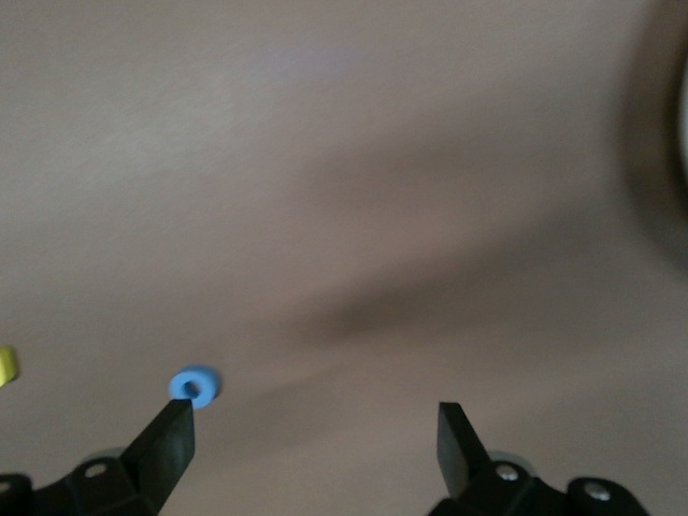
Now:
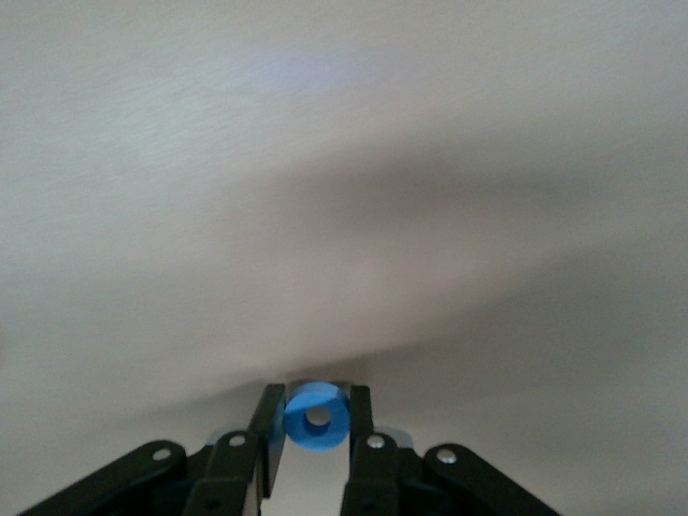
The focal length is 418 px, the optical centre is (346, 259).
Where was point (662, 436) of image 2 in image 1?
[487, 377]
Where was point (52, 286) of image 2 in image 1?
[52, 313]
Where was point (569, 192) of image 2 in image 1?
[387, 217]
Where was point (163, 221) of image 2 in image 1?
[120, 263]
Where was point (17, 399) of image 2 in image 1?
[40, 392]
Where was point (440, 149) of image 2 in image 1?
[294, 198]
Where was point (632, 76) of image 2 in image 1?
[415, 137]
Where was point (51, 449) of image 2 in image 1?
[68, 424]
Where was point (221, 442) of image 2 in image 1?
on the gripper
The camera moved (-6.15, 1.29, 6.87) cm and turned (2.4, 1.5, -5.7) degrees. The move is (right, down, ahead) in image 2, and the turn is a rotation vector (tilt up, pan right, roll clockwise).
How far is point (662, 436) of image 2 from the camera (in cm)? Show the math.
Match in image 1: (487, 377)
Lens distortion: small
With the camera's turn undone = (487, 377) rotated by (-2.4, -1.5, 5.7) degrees = (463, 408)
Shift in x = 463 - 662 = -199 px
Pixels from centre = 463 - 346 = 117 px
Depth = (focal length * move right - pixels from centre * move ahead) / shift = (418 * (-6.15) - 117 * 6.87) / (-199) = (-2570.7 - 803.79) / (-199) = -3374.49 / (-199) = 17.0 cm
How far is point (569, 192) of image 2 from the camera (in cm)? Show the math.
Match in image 1: (387, 217)
Lens distortion: small
With the camera's turn undone = (387, 217) rotated by (-2.4, -1.5, 5.7) degrees = (379, 238)
Shift in x = 379 - 569 = -190 px
Pixels from centre = 379 - 346 = 33 px
Depth = (focal length * move right - pixels from centre * move ahead) / shift = (418 * (-6.15) - 33 * 6.87) / (-190) = (-2570.7 - 226.71) / (-190) = -2797.41 / (-190) = 14.7 cm
